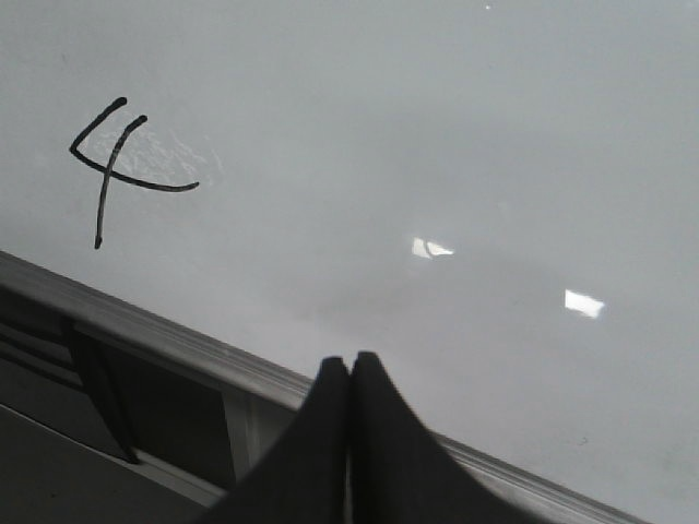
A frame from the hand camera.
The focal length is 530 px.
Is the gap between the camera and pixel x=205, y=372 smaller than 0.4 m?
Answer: yes
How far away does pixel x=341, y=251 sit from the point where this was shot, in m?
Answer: 0.277
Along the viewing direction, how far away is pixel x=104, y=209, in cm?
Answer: 30.9
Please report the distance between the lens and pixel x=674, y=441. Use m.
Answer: 0.247
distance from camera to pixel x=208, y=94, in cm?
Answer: 28.7
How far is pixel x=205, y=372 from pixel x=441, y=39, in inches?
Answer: 8.3
